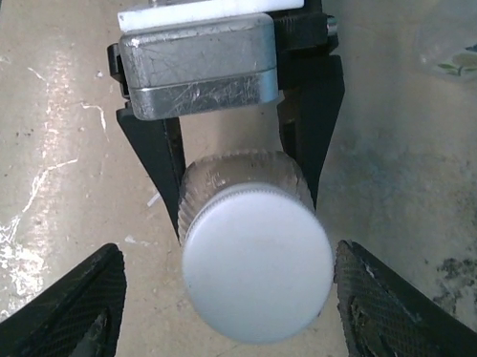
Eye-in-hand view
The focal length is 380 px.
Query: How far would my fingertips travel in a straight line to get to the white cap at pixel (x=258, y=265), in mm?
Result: around 7 millimeters
